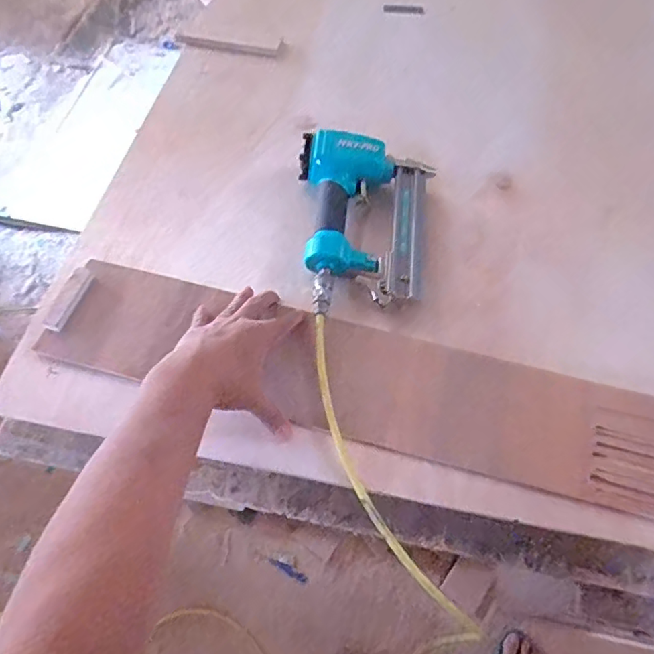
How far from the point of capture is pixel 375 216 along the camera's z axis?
0.638 meters

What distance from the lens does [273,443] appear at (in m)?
0.530

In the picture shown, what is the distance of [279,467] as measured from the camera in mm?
523

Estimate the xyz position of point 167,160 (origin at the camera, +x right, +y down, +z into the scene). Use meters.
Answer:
(-0.211, -0.220, 0.696)

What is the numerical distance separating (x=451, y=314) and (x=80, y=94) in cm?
172.4

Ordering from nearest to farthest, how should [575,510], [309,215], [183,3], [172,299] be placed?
[575,510] → [172,299] → [309,215] → [183,3]

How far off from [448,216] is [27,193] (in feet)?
4.820

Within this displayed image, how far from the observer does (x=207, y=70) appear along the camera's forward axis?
29.71 inches

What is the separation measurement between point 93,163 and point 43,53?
0.497m

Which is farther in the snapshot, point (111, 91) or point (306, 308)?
point (111, 91)

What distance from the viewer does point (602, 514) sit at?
0.509 m

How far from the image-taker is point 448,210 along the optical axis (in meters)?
0.664

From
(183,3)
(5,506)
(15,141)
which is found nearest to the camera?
(5,506)

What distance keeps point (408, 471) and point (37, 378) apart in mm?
394

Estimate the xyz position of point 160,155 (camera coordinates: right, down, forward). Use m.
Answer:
(-0.221, -0.228, 0.700)

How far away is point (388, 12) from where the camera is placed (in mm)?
854

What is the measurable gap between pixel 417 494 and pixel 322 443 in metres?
0.105

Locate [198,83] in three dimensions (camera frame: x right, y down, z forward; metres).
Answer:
(-0.182, -0.344, 0.743)

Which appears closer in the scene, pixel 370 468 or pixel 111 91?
pixel 370 468

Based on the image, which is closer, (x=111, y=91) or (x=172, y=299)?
(x=172, y=299)

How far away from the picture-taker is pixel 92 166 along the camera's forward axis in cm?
170.0

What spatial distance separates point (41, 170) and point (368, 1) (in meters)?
1.266

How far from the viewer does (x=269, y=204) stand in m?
0.665
